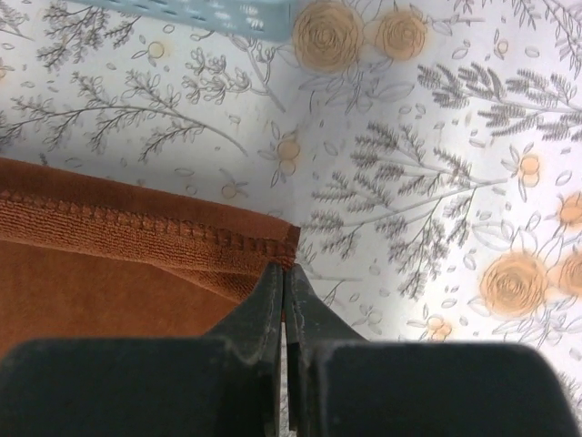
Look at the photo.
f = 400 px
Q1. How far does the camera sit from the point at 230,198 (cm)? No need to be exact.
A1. 23 cm.

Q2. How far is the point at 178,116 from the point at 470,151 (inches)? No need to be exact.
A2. 7 in.

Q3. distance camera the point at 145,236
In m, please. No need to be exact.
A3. 0.16 m.

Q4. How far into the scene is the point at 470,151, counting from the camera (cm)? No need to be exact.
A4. 23 cm.

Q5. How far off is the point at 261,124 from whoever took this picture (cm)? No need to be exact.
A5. 23 cm.

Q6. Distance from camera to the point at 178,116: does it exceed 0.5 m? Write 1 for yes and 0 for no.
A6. 0

